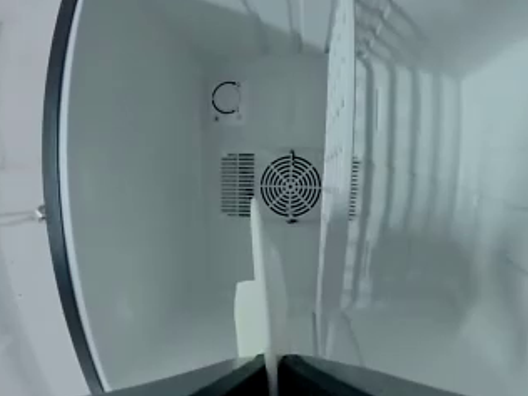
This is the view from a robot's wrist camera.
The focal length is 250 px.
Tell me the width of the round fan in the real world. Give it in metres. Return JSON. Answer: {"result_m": 0.087}
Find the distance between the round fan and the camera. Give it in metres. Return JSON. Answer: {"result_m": 0.362}
